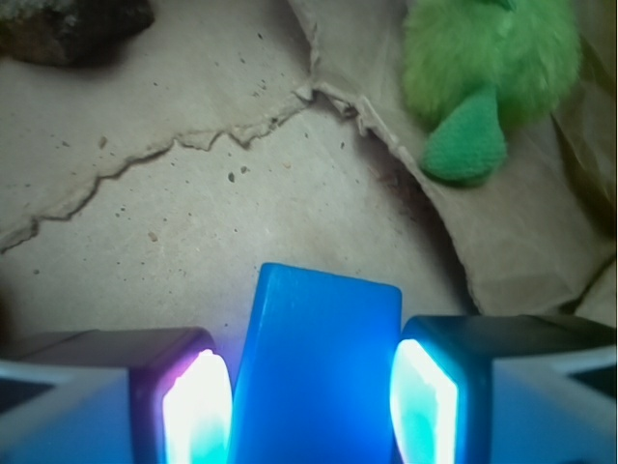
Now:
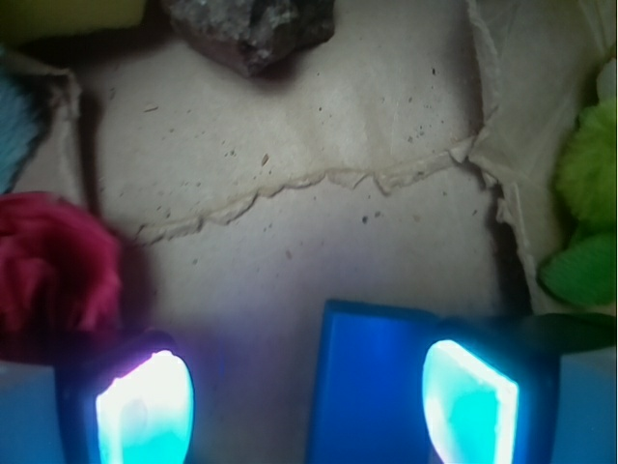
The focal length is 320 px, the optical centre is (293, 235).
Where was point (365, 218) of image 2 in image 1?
[231, 177]
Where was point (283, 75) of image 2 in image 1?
[109, 62]
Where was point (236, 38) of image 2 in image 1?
[40, 7]
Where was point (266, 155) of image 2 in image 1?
[103, 137]
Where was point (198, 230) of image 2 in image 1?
[34, 234]
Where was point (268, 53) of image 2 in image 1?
[75, 18]
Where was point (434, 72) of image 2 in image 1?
[260, 36]
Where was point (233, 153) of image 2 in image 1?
[65, 144]
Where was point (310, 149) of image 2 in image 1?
[152, 121]
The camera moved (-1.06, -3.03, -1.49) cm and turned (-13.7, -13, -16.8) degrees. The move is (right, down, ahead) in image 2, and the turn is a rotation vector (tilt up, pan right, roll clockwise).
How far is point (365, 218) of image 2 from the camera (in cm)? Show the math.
In image 1: (231, 177)
Lens distortion: small
Corrected for the turn = (231, 177) rotated by (13.7, 13, 16.8) degrees = (334, 89)
Shift in y = 89 − 218 = -129 px
Pixels from centre = 89 − 235 = -146 px
Depth = (focal length × move down − pixels from centre × move ahead) / shift = (320 × (-3.03) − (-146) × (-1.49)) / (-129) = (-969.6 − 217.54) / (-129) = -1187.14 / (-129) = 9.2 cm
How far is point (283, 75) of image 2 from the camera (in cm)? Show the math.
In image 1: (109, 62)
Lens distortion: too large to triangulate
Depth ≈ 9.0 cm
